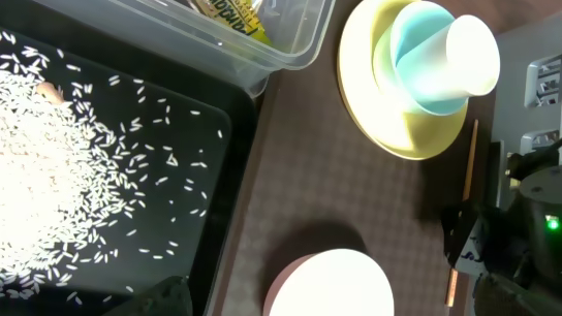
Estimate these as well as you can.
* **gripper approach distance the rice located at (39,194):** 122 millimetres
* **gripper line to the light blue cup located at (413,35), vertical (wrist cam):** 48 millimetres up
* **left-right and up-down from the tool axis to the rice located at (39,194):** 194 millimetres left, 38 millimetres down
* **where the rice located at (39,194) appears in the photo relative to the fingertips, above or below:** above
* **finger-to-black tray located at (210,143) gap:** 216 millimetres
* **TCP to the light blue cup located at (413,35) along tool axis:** 323 millimetres
